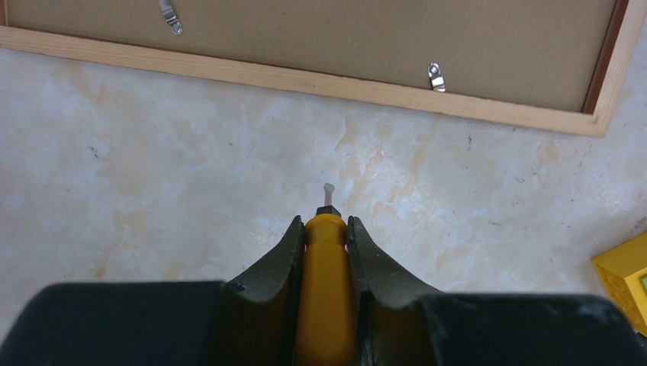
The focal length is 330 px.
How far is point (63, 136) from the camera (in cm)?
24.9
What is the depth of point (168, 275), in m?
0.273
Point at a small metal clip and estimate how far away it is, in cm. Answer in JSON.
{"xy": [436, 80], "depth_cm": 23.2}
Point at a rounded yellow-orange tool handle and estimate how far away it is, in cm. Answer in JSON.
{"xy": [324, 346], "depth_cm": 7.6}
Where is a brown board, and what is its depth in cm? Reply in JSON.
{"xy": [513, 49], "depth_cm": 22.8}
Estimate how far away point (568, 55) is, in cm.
22.9
